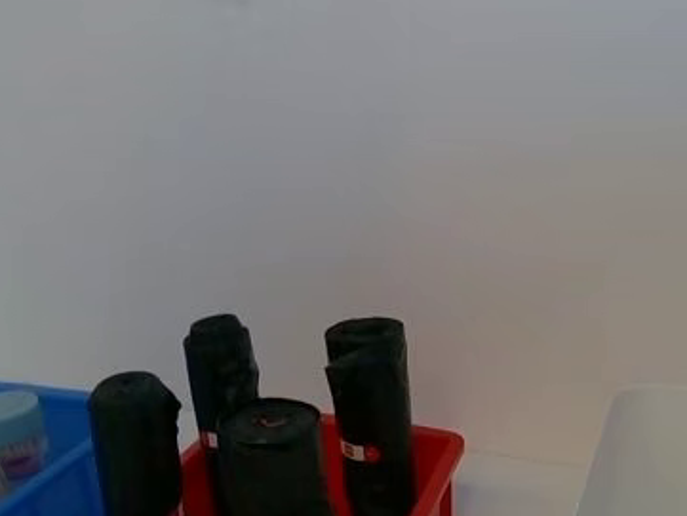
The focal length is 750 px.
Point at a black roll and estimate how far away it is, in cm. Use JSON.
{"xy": [366, 349], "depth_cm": 42.7}
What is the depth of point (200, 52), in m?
0.57
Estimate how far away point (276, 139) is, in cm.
57.5
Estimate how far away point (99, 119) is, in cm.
61.2
